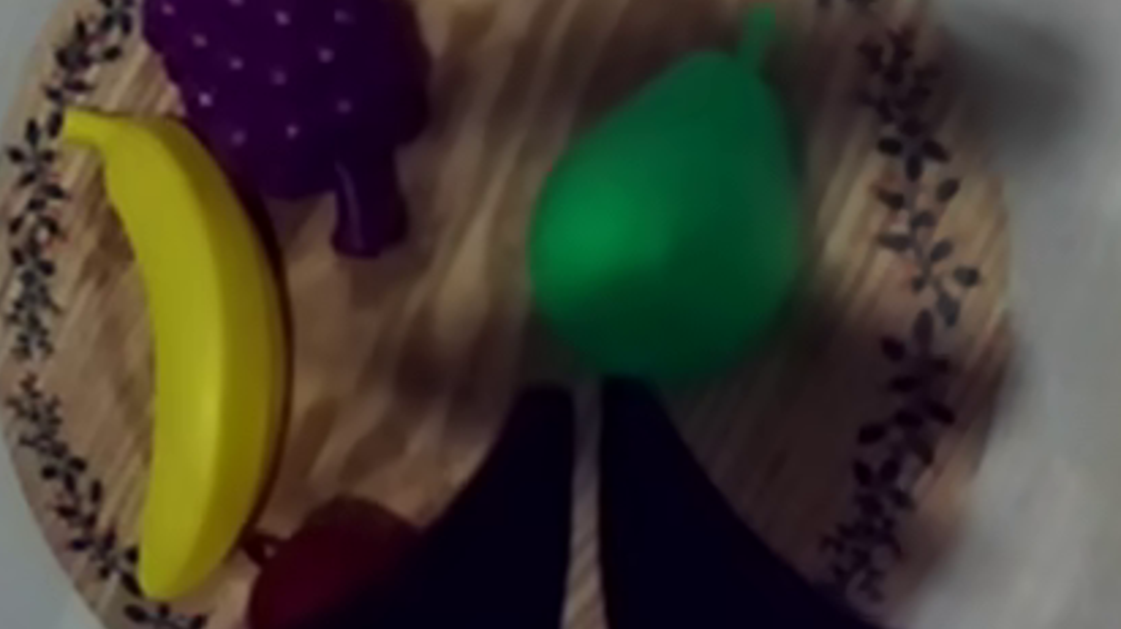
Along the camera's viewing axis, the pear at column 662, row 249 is 22.4 cm out.
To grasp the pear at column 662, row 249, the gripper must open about 6.0 cm.
